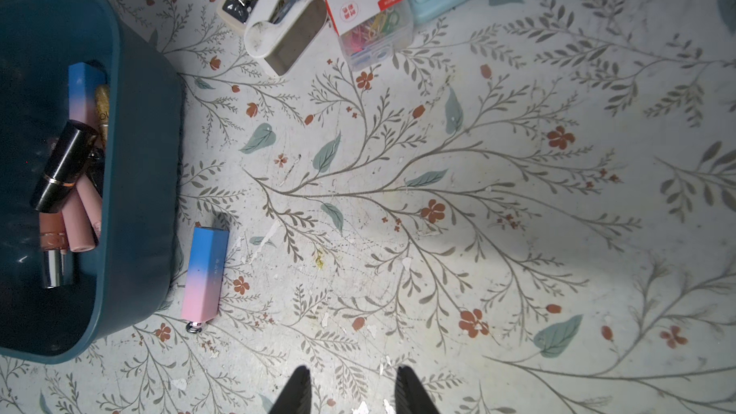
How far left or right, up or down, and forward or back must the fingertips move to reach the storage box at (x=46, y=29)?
left 22.9 cm / up 12.0 cm / forward 17.3 cm
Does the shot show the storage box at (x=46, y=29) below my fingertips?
no
